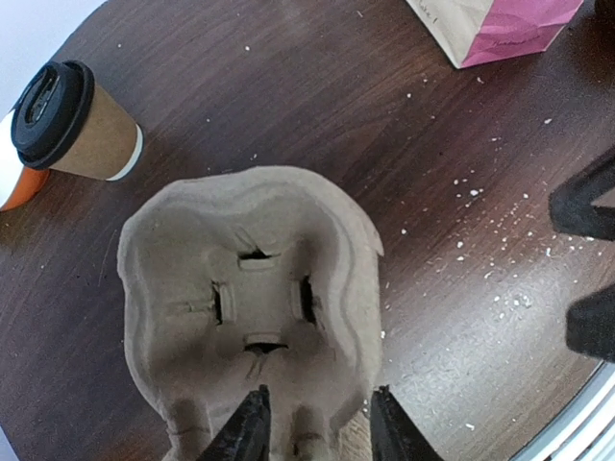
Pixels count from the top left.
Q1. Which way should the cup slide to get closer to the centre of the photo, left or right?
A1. right

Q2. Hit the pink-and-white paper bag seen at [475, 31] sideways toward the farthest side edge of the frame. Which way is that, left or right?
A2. left

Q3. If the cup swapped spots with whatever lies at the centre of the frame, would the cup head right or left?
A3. right

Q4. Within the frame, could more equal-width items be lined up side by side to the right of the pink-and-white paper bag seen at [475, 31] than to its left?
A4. no

